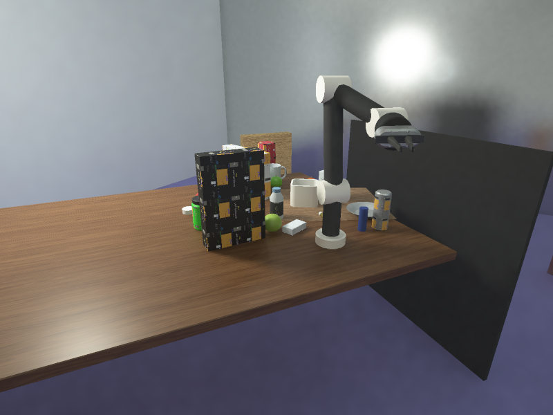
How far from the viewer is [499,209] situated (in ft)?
3.81

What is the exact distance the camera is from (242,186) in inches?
37.75

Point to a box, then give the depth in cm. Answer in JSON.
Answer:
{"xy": [231, 196], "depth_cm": 95.3}

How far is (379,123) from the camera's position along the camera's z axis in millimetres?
726

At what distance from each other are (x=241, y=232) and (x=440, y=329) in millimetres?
1099

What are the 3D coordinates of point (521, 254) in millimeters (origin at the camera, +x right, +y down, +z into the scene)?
(843, 163, 1114)

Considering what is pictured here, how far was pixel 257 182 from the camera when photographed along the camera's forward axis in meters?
0.98

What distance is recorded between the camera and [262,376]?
1348 millimetres

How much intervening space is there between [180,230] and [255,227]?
0.28m

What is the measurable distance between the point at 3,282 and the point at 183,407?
0.77 meters

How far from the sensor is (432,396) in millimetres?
1259

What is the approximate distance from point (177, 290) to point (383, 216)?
0.69 meters

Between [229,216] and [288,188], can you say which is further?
[288,188]

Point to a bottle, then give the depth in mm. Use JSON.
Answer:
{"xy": [276, 202], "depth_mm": 1170}

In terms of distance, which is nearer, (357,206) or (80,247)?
(80,247)

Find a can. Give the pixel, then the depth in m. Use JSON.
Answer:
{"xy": [381, 209], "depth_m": 1.073}

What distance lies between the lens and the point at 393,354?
1454mm

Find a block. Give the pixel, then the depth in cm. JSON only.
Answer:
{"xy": [294, 227], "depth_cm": 108.1}

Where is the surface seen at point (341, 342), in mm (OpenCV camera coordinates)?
(308, 633, 1525)

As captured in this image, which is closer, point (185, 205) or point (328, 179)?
point (328, 179)

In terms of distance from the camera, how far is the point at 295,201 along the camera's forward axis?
1.31 metres
